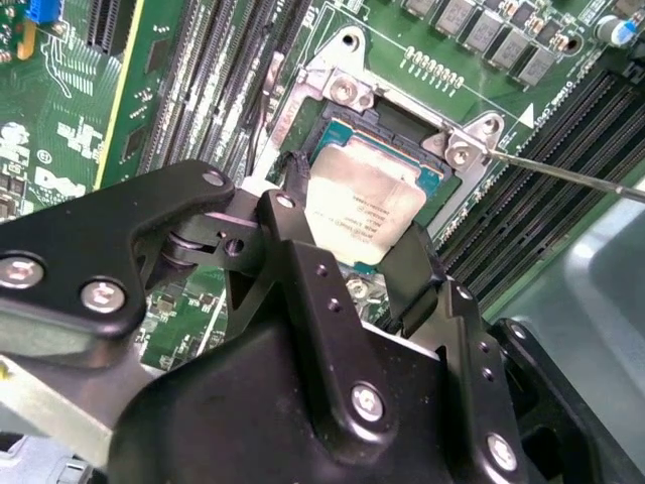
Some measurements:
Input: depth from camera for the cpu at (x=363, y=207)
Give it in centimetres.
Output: approx. 14.6 cm
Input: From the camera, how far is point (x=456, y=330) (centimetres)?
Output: approx. 10.1 cm
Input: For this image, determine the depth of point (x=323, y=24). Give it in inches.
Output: approx. 4.8 in
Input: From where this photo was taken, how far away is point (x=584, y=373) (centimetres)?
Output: approx. 14.1 cm
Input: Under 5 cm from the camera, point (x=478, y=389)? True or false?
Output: false
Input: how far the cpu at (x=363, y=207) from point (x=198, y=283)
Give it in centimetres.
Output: approx. 8.8 cm
